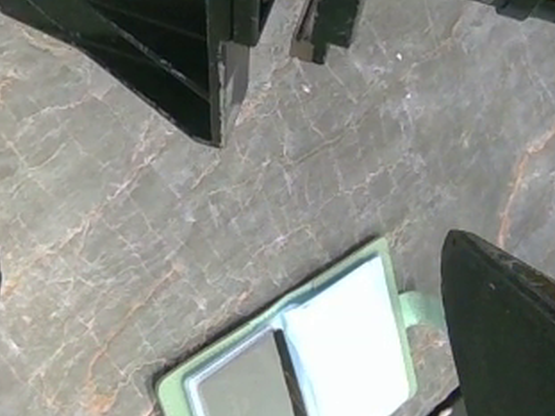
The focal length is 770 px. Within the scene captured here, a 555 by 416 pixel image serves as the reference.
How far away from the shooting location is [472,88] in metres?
0.482

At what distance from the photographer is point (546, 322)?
0.103 m

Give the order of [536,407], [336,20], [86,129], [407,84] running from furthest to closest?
[407,84], [86,129], [336,20], [536,407]

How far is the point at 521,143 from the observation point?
0.523 m

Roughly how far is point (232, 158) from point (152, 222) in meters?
0.052

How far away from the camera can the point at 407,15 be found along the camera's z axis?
436 millimetres

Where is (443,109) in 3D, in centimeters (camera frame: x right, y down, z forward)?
(9.9, -5.9, 46.7)

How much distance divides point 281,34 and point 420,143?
122 mm

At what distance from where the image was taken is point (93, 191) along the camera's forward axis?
324 millimetres

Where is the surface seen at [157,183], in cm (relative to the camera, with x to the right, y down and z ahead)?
(-5.4, -1.1, 34.4)

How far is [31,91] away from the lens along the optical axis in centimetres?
30.0

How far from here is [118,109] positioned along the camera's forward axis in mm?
327

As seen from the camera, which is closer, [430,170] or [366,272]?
[366,272]

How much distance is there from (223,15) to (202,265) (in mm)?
222

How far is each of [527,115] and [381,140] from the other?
0.143m

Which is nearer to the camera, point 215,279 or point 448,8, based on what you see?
point 215,279

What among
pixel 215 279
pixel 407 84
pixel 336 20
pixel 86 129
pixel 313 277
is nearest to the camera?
pixel 336 20

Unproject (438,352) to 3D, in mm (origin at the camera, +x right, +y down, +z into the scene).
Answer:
(98, 88, 492)

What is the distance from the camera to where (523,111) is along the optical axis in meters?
0.521

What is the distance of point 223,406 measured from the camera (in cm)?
37.3

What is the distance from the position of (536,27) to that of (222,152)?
269mm

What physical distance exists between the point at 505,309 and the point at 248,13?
0.075m

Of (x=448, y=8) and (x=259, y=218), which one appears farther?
(x=448, y=8)
